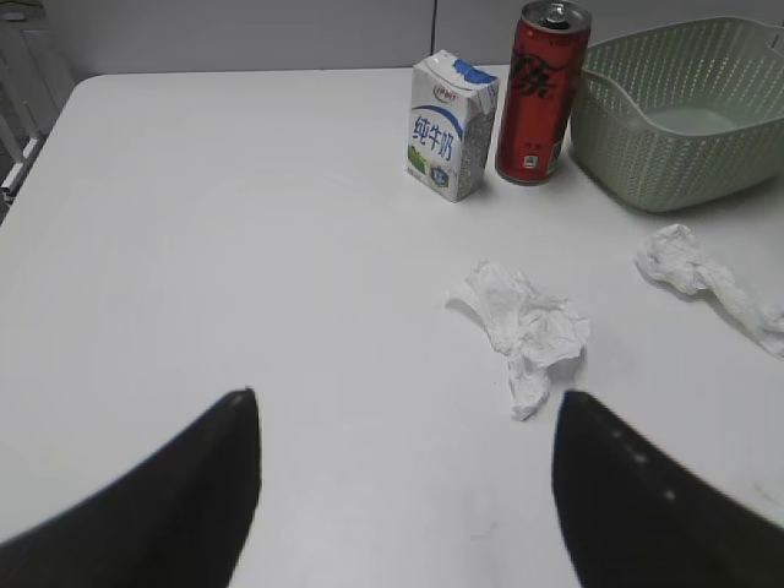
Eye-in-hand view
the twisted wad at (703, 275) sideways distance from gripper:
22.6 cm to the right
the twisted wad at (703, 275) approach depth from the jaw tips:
32.5 cm
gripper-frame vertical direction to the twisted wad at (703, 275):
down
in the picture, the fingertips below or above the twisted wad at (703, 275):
below
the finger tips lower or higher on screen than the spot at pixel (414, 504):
higher
